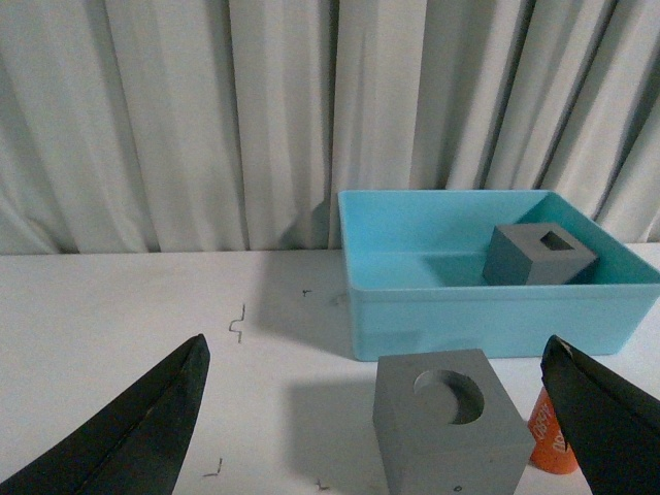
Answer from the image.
Q: closest to cam between pixel x=78, y=55 and pixel x=611, y=119?
[A] pixel x=78, y=55 [B] pixel x=611, y=119
A: A
Q: closest to cam between pixel x=80, y=86 and pixel x=318, y=217?
[A] pixel x=318, y=217 [B] pixel x=80, y=86
A: B
Q: closest to cam between pixel x=130, y=369 and pixel x=424, y=253?
[A] pixel x=424, y=253 [B] pixel x=130, y=369
A: B
